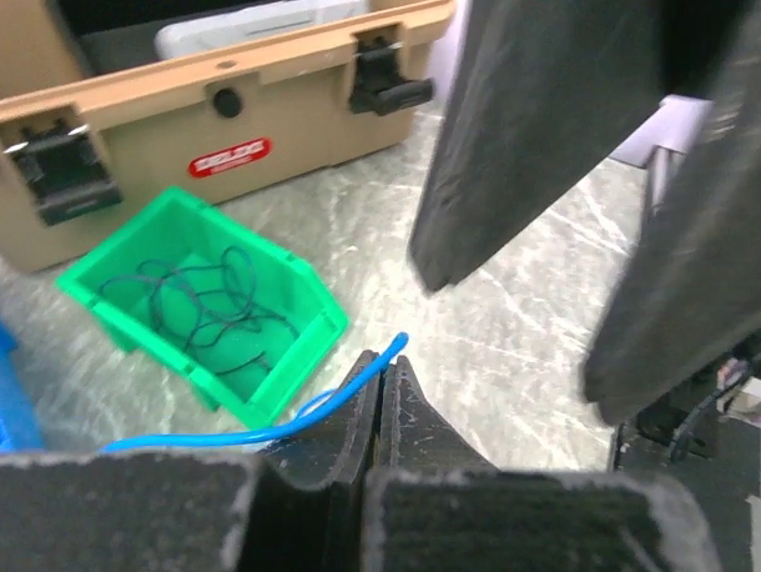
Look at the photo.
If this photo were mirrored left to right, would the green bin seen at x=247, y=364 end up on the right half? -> Yes
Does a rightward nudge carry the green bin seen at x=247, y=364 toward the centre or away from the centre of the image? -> Toward the centre
